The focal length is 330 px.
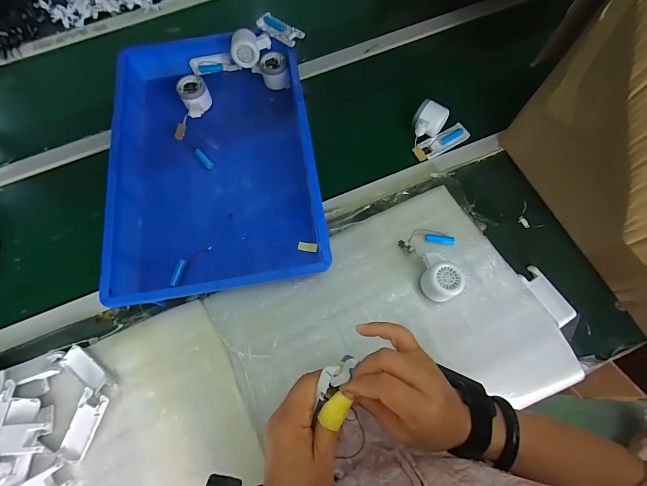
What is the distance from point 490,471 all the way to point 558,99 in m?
0.504

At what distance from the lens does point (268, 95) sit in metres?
0.713

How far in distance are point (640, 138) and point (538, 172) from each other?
215 millimetres

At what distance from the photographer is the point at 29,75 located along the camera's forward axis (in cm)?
77.8

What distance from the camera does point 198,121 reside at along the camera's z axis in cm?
67.9

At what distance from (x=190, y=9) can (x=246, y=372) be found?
89.9 centimetres

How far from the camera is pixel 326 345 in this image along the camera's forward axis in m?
0.535

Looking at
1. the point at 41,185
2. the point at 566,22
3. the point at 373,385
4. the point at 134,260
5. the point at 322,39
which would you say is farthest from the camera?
the point at 322,39

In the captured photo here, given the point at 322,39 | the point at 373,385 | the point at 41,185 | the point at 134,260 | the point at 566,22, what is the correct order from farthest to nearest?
the point at 322,39 → the point at 41,185 → the point at 134,260 → the point at 566,22 → the point at 373,385

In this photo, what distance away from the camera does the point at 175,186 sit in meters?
0.630

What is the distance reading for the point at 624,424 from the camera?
1.131 meters

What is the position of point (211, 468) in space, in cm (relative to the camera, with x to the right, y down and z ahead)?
(-16.6, 33.2, 48.0)

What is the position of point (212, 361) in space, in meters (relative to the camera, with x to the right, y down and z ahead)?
(-0.178, 0.190, 0.521)

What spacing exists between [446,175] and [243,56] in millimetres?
479

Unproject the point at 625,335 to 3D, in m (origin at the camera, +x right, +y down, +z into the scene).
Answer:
(0.495, 0.151, 0.534)

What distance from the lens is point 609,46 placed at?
40.1 cm

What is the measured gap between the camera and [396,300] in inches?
21.74

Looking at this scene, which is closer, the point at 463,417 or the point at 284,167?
the point at 463,417

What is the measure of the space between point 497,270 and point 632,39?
13.42 inches

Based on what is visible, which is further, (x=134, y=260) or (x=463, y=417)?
(x=134, y=260)

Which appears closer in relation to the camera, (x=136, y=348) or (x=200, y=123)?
(x=136, y=348)

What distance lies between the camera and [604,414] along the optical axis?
1.101 meters

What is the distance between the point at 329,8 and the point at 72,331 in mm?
890
